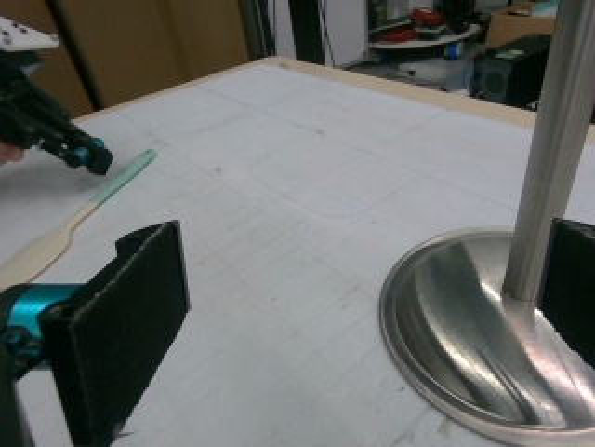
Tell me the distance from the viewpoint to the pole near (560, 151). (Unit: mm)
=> 151 mm.
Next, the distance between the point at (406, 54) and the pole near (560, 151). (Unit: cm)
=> 283.9 cm.
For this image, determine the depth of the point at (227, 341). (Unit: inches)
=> 8.9 in.
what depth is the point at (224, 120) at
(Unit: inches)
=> 20.2 in.
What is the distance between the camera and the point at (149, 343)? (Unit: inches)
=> 3.0 in.
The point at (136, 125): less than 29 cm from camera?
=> Nope.
